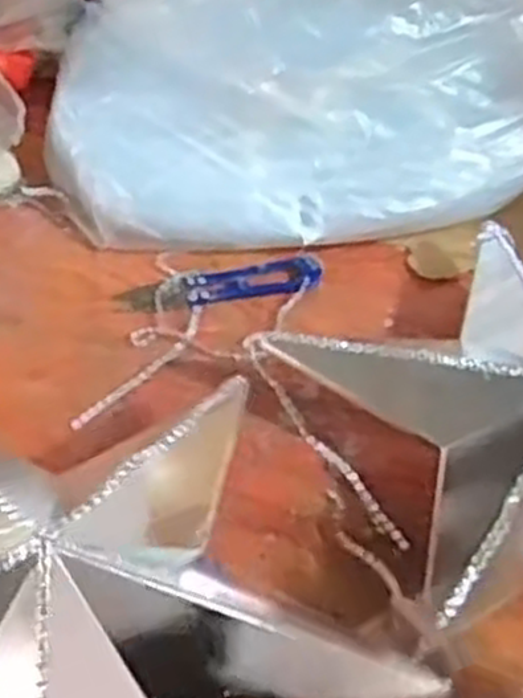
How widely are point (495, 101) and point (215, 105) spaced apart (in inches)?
6.41

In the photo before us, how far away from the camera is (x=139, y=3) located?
0.57 meters

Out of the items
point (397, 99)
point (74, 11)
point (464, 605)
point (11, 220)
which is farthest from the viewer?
point (74, 11)

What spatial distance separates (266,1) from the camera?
57.1 cm

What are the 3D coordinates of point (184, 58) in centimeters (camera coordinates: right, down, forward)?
(-4.6, -17.3, 58.1)

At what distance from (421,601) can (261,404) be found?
16.1 centimetres

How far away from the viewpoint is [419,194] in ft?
1.90

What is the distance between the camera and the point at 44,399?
53.4cm

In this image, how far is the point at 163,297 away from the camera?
58.1cm

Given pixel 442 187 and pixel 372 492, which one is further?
pixel 442 187

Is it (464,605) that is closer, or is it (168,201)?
(464,605)

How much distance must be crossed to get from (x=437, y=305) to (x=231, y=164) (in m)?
0.15

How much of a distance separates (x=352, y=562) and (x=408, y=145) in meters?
0.24

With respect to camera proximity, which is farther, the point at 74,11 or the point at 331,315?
the point at 74,11

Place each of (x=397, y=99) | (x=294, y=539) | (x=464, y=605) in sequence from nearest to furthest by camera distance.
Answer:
1. (x=464, y=605)
2. (x=294, y=539)
3. (x=397, y=99)

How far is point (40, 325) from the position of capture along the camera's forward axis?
0.57 meters

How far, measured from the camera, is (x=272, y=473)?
19.57 inches

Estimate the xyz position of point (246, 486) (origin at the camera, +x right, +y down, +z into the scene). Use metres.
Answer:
(-0.008, 0.067, 0.491)

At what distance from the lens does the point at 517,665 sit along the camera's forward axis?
42.6cm

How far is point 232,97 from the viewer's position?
22.82 inches

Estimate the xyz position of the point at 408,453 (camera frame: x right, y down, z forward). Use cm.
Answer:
(7.0, 5.0, 49.4)

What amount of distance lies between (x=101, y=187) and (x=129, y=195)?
18 millimetres

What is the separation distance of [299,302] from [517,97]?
17.4 cm
